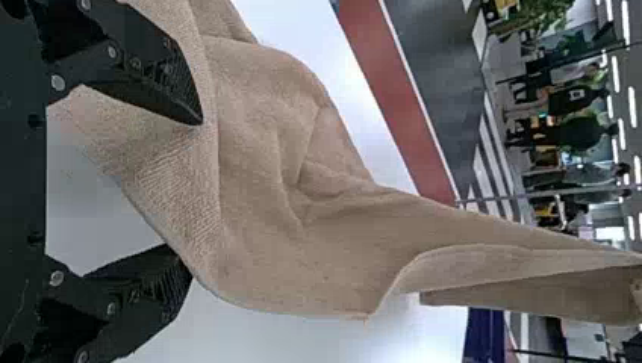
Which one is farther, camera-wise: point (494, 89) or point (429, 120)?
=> point (494, 89)
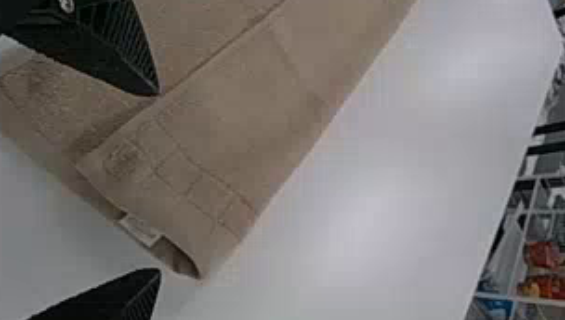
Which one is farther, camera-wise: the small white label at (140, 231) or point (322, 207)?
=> point (322, 207)
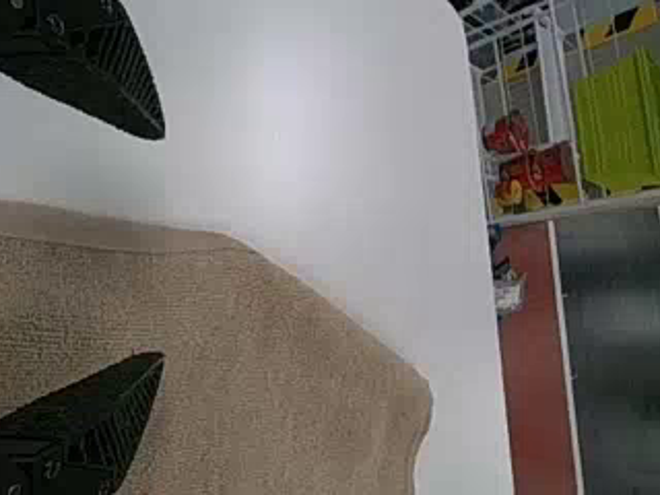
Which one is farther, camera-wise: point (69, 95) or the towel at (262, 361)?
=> the towel at (262, 361)
